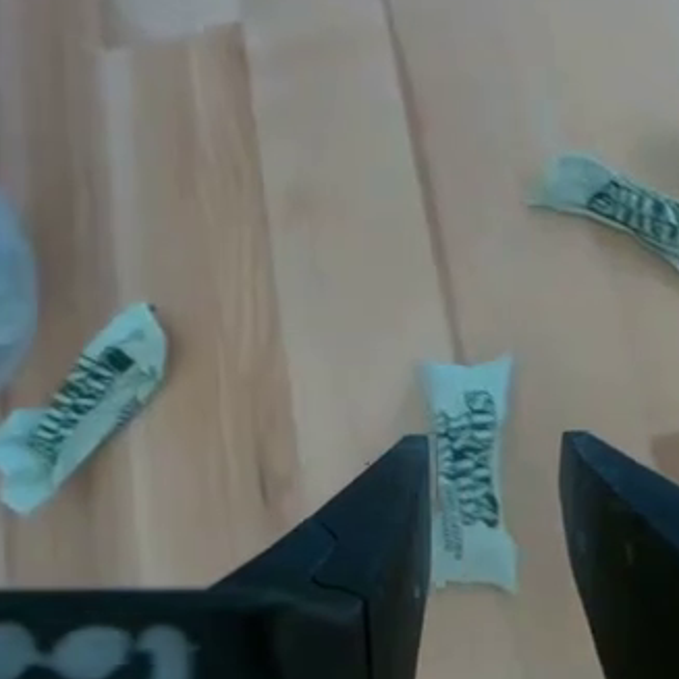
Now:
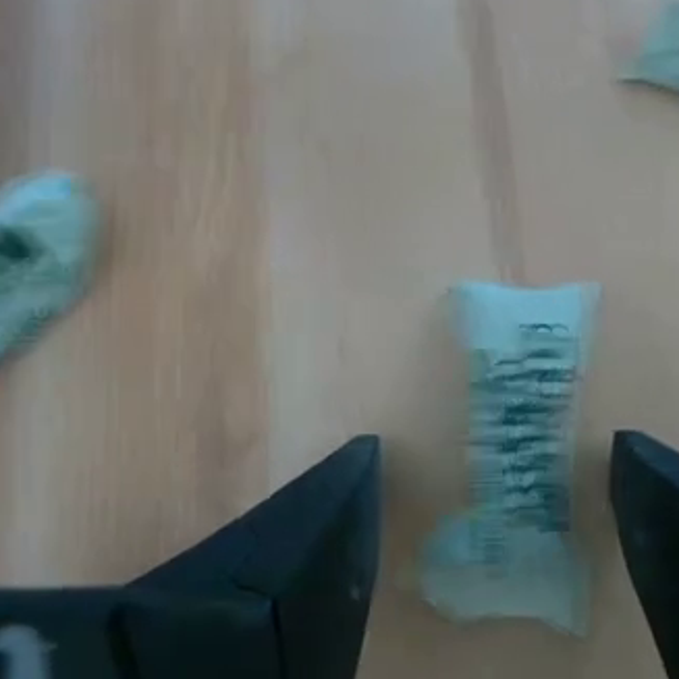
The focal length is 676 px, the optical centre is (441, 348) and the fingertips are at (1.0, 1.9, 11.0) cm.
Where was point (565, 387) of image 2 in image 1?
[490, 434]
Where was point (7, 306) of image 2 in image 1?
[117, 401]
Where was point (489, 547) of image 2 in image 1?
[454, 538]
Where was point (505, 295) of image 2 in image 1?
[452, 371]
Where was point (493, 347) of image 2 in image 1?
[446, 408]
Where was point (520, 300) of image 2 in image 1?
[462, 373]
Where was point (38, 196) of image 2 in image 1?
[128, 321]
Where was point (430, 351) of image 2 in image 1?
[406, 413]
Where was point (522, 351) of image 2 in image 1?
[464, 411]
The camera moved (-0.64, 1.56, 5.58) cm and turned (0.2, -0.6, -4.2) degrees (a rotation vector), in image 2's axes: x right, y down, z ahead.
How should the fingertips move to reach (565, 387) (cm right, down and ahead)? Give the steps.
Match in image 1: (490, 434)
Lens distortion: small
Corrected for the turn = (490, 434) rotated by (-0.2, 0.6, 4.2) degrees = (491, 440)
Parallax in x = 491 − 565 = -74 px
Pixels from centre = 491 − 441 = 50 px
Depth = (focal length × move right − pixels from centre × move ahead) ÷ parallax = (676 × (-0.64) − 50 × 5.58) ÷ (-74) = (-432.64 − 279) ÷ (-74) = -711.64 ÷ (-74) = 9.6 cm
Right of the camera = (x − centre x) × depth ÷ focal length = (565 − 441) × 9.6 ÷ 676 = 1.8 cm
Down from the camera = (y − centre y) × depth ÷ focal length = (387 − 348) × 9.6 ÷ 676 = 0.6 cm
From the fingertips = (right, down, depth) − fingertips = (1.8, 0.6, 9.6) − (1.0, 1.9, 11.0) = (0.8, -1.3, -1.4) cm
Would the fingertips close on that exact spot? maybe
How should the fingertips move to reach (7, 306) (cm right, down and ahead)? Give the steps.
Match in image 1: (117, 401)
Lens distortion: small
Corrected for the turn = (117, 401) rotated by (-0.2, 0.6, 4.2) degrees = (123, 380)
Parallax in x = 123 − 7 = 116 px
Pixels from centre = 123 − 441 = -318 px
Depth = (focal length × move right − pixels from centre × move ahead) ÷ parallax = (676 × (-0.64) − (-318) × 5.58) ÷ 116 = (-432.64 − (-1774.44)) ÷ 116 = 1341.8 ÷ 116 = 11.6 cm
Right of the camera = (x − centre x) × depth ÷ focal length = (7 − 441) × 11.6 ÷ 676 = -7.4 cm
Down from the camera = (y − centre y) × depth ÷ focal length = (306 − 348) × 11.6 ÷ 676 = -0.7 cm
From the fingertips = (right, down, depth) − fingertips = (-7.4, -0.7, 11.6) − (1.0, 1.9, 11.0) = (-8.4, -2.6, 0.6) cm
Would the fingertips close on that exact spot? no
